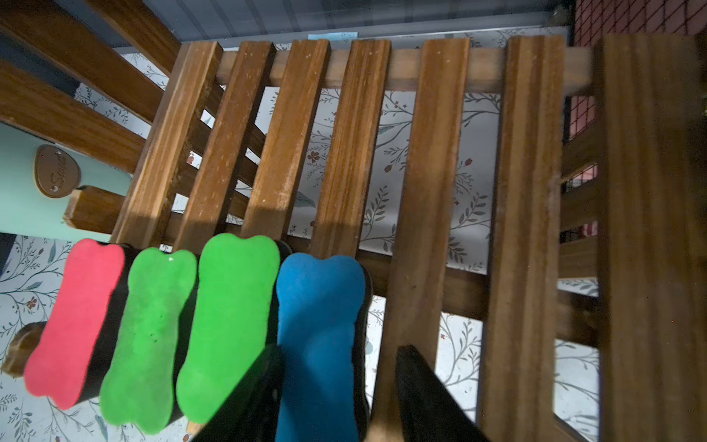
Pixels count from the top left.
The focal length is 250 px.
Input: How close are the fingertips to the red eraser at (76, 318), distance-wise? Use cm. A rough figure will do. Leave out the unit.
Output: 13
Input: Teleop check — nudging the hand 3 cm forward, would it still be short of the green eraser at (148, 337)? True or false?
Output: false
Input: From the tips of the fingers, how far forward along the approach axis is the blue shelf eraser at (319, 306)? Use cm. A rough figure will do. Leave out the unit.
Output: 1
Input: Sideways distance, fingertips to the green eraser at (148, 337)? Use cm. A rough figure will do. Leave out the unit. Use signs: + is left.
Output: 9
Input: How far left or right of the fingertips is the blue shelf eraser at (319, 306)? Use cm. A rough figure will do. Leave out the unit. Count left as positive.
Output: 1
